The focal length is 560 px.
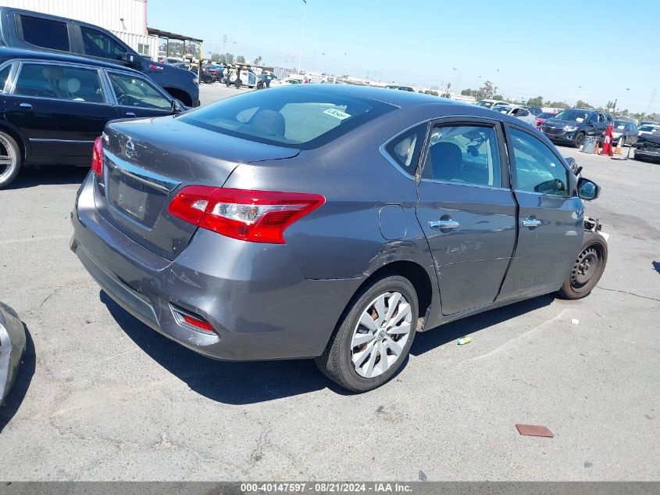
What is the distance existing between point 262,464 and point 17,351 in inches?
54.7

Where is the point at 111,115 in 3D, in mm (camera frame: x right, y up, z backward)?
(-2888, 1743, -7395)

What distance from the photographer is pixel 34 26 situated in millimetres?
10195

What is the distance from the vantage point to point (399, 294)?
3375 mm

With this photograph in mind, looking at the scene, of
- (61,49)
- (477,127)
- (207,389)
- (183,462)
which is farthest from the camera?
(61,49)

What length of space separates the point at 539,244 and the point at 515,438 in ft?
5.64

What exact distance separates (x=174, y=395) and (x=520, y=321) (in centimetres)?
315

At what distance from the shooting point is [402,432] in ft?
10.2

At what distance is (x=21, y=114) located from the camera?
6.59 metres

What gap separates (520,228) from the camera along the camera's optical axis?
13.5 feet

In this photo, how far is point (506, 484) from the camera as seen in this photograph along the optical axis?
2.83 m

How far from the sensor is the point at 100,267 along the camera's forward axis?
325 centimetres

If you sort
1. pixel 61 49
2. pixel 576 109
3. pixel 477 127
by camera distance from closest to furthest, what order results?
1. pixel 477 127
2. pixel 61 49
3. pixel 576 109

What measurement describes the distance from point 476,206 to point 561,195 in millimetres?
1416

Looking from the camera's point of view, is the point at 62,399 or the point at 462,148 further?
the point at 462,148

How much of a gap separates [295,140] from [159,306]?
3.82 ft

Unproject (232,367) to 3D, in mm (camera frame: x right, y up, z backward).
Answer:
(-621, -761, -3564)

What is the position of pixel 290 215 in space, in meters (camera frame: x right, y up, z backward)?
(-0.19, 0.16, -2.72)

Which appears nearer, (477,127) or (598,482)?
(598,482)

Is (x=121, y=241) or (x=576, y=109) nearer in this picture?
(x=121, y=241)

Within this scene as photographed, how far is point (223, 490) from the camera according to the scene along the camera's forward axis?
2.52 metres

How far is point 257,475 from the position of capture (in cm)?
264

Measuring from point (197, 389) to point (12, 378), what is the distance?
952mm
